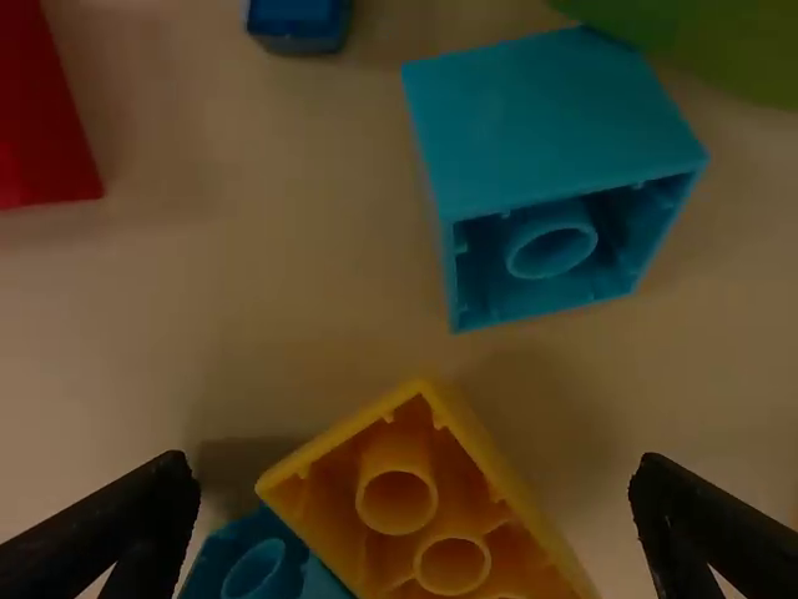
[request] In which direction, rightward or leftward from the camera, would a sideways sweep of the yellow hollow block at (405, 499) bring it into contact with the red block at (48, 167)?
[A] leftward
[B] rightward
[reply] A
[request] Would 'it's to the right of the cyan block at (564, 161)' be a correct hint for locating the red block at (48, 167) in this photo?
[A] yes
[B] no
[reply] B
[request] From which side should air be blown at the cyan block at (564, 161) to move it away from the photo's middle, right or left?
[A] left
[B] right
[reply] A
